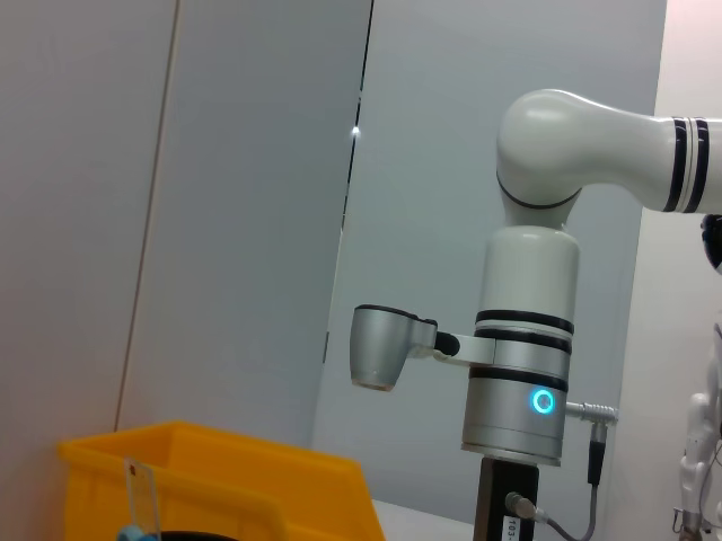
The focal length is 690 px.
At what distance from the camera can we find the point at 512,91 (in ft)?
3.090

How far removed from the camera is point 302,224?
2.859 feet

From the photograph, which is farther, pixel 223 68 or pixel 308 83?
pixel 308 83

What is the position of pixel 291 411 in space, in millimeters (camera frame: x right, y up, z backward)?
(-82, -184, -908)

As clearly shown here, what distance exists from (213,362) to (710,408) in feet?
6.174

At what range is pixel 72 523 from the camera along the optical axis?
1.649ft

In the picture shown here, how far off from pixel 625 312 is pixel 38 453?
71.1 centimetres

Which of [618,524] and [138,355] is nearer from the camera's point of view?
[138,355]

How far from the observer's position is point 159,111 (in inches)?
23.42

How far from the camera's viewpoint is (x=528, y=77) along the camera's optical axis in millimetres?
938

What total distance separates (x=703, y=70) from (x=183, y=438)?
2372 mm

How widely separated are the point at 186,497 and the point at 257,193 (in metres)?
0.381

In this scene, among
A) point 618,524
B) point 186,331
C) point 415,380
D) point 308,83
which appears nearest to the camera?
point 186,331

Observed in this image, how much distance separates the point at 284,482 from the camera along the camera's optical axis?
574 millimetres

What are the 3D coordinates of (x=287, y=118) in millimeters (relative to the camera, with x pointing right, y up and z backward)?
(-77, 181, -802)

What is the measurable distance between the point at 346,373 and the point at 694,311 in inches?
73.73

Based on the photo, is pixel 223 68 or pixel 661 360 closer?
pixel 223 68

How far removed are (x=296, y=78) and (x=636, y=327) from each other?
2.021 m

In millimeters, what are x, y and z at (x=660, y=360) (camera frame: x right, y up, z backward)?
(1076, -305, -2430)

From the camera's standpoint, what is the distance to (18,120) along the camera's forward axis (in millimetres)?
466

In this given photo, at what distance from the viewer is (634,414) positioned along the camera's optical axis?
8.006 feet

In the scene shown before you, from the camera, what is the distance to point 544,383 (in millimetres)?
473

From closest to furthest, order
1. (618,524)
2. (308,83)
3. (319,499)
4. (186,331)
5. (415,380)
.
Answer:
(319,499)
(186,331)
(308,83)
(415,380)
(618,524)
